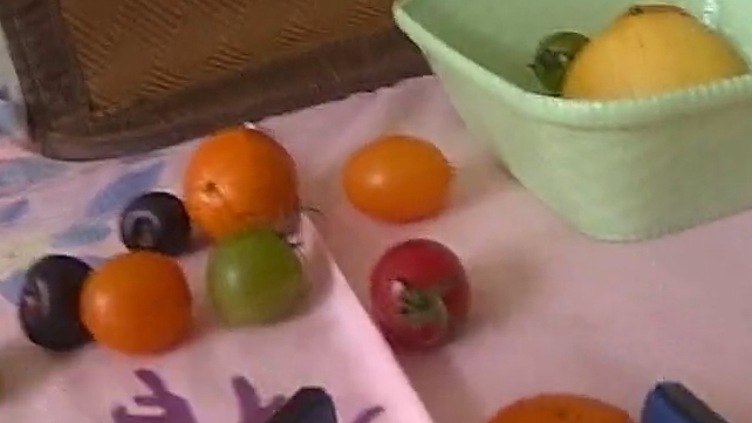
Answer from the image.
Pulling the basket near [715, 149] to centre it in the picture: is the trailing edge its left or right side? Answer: Right
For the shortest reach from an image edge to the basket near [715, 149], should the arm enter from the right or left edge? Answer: Right
